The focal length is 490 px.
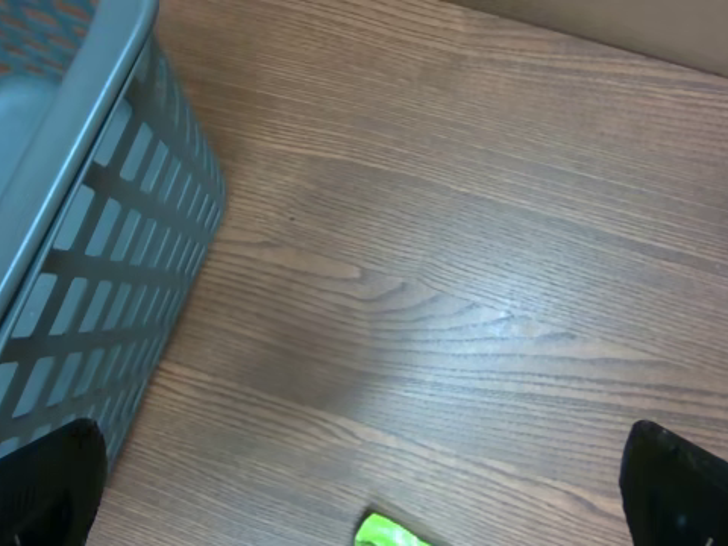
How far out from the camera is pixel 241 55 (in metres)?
0.445

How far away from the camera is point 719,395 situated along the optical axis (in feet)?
1.347

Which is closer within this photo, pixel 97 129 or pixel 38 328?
pixel 97 129

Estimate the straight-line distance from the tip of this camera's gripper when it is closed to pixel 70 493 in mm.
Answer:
50

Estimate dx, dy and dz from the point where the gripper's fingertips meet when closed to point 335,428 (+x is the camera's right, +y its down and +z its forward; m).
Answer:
(-0.021, 0.095, 0.313)

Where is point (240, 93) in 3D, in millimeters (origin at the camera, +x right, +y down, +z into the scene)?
(-112, -162, 440)

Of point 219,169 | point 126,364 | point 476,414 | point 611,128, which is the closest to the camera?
point 126,364

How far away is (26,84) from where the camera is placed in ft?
1.356

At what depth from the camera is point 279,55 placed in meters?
0.444

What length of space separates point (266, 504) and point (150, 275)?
22.0cm

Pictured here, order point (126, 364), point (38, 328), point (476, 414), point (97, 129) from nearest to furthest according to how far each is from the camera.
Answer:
point (97, 129)
point (38, 328)
point (126, 364)
point (476, 414)

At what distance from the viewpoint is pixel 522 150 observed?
43.4 centimetres

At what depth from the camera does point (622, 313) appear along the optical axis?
418 mm

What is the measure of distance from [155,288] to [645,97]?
43.8 centimetres

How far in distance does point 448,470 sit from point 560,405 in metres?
0.108

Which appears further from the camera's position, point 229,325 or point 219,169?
point 229,325

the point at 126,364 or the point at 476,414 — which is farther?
the point at 476,414

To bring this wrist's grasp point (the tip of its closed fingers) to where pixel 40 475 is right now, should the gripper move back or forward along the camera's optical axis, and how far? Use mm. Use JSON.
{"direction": "back", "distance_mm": 20}

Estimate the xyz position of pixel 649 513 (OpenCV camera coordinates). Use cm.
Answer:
(4.7, 4.0, 8.2)

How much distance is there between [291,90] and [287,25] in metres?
0.064

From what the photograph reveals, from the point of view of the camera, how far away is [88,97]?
0.153m

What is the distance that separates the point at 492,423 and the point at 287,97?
0.333 metres

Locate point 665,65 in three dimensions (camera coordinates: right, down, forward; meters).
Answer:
(0.270, -0.186, 0.443)

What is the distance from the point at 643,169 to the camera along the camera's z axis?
0.432 meters

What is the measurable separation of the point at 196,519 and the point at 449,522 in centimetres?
20.8

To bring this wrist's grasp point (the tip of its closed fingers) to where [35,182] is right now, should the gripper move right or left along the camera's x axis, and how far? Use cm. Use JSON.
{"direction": "left", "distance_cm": 9.9}

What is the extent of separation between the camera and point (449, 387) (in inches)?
16.19
